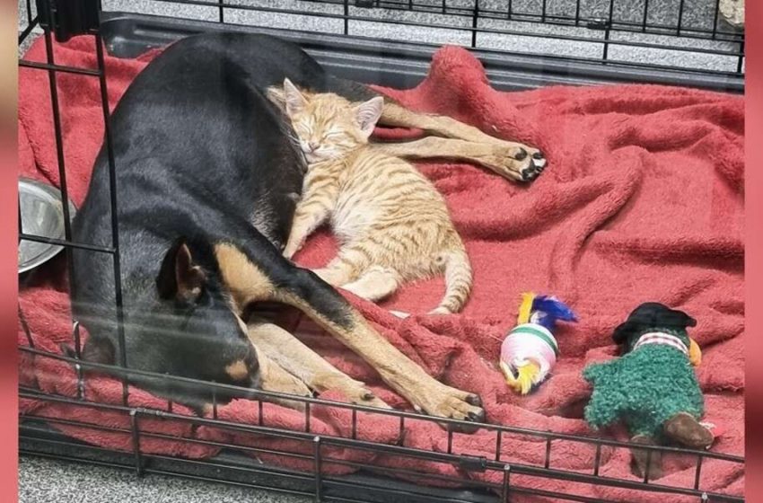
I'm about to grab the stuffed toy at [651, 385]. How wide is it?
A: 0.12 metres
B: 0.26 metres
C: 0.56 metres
A

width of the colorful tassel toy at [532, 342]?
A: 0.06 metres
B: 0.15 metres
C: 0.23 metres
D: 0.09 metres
A

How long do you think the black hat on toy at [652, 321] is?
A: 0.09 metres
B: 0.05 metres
A

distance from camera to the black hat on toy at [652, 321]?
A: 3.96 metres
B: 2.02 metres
B

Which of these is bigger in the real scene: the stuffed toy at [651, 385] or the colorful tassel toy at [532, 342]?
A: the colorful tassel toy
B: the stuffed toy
B

